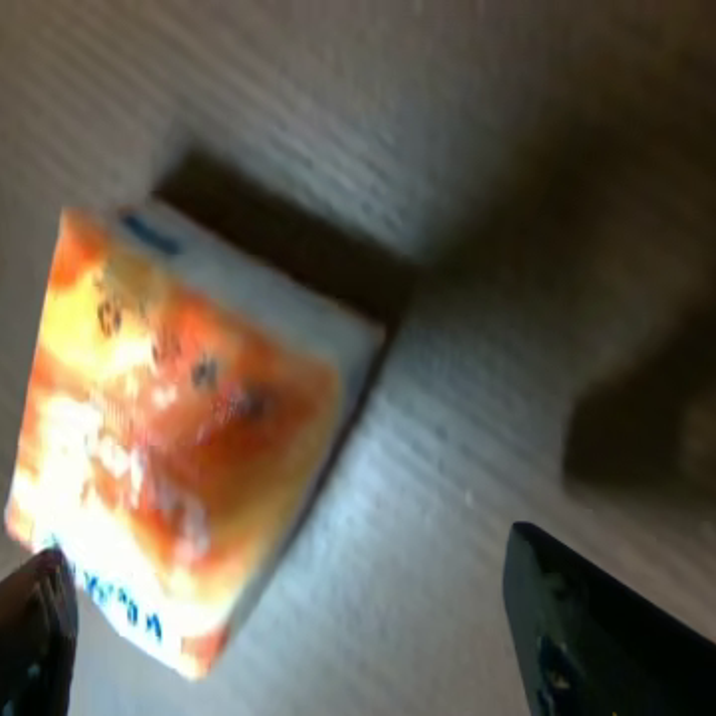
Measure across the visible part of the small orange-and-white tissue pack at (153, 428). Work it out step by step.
Actual size ≈ 4.9 cm
Edges: (33, 362), (301, 510)
Size in pixels = √((301 - 33)² + (510 - 362)²) = 306 px
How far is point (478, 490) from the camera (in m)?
0.11
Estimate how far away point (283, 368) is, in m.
0.09
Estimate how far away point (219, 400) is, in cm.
9.3
